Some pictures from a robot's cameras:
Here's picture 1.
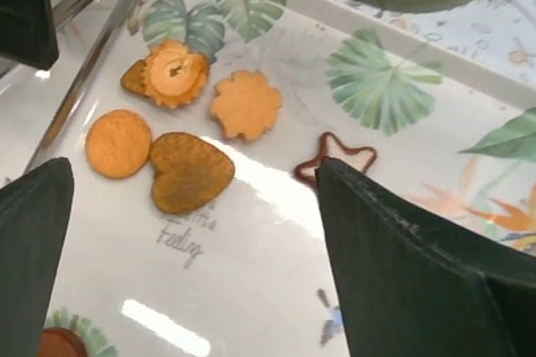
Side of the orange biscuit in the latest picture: left.
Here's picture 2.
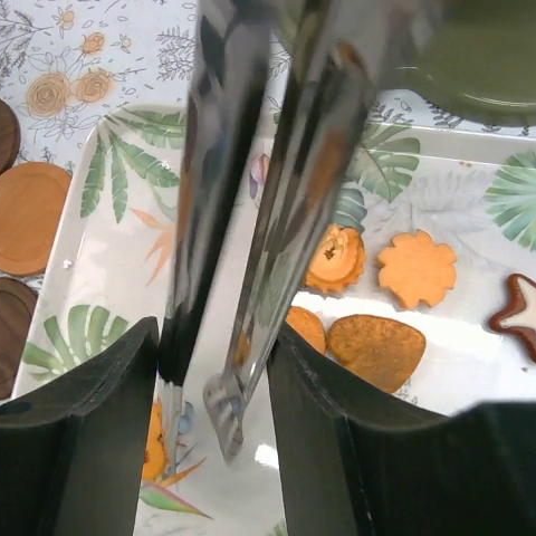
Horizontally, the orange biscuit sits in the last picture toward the right.
